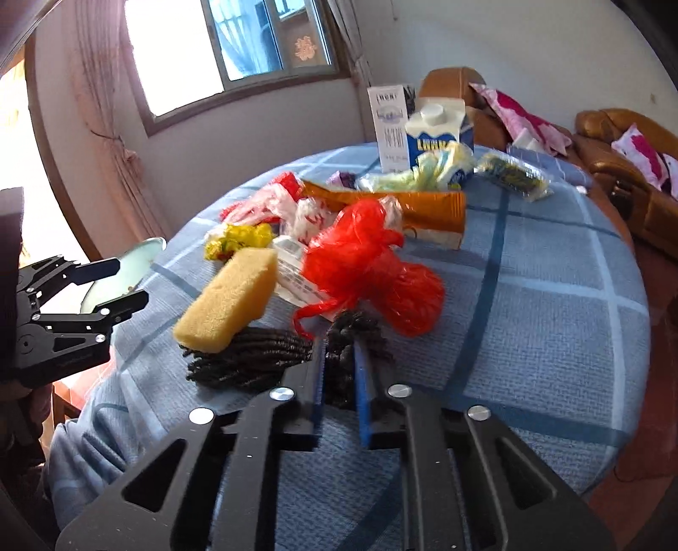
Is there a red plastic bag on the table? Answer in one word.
Yes

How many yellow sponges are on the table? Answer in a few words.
One sponge

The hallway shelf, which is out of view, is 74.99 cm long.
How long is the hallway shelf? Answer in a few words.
74.99 cm

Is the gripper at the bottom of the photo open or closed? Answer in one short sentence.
The gripper is slightly open.

Ranking the point at (291, 159) and the sponge at pixel (231, 293) by distance from the camera, which comes out farther?
The point at (291, 159)

